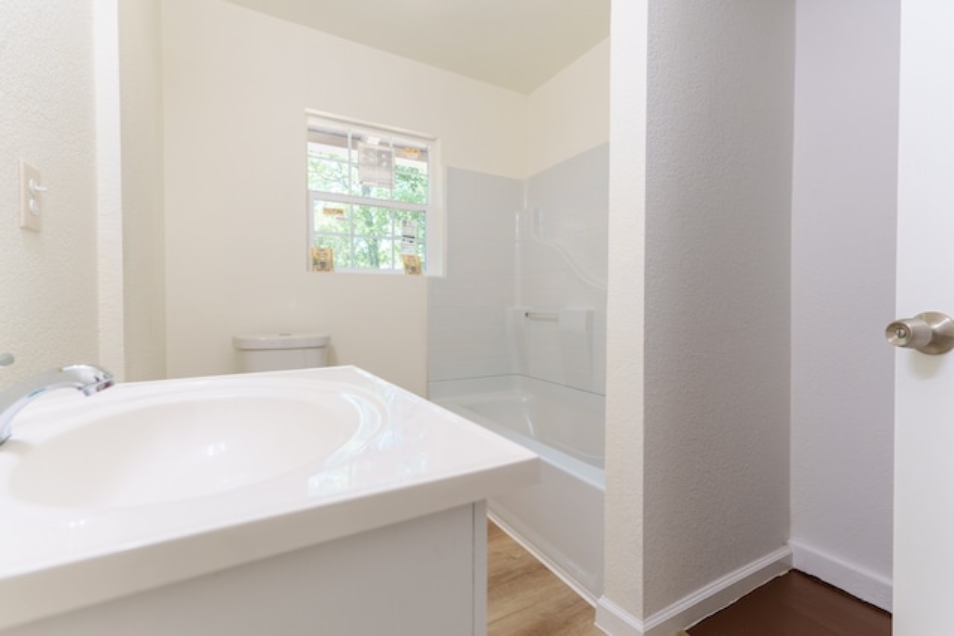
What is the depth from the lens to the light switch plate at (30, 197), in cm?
71.1
